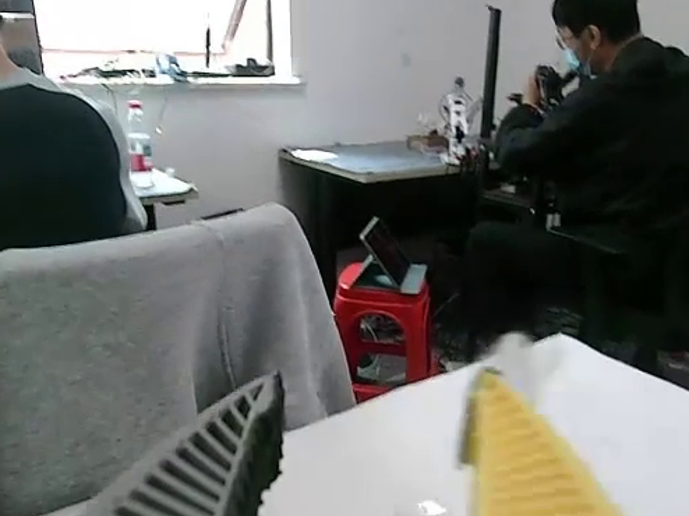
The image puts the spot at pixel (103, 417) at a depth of 58.0 centimeters.
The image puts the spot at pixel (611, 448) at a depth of 60.7 centimeters.
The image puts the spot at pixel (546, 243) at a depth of 164.2 centimeters.
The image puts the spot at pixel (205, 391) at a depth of 65.4 centimeters.
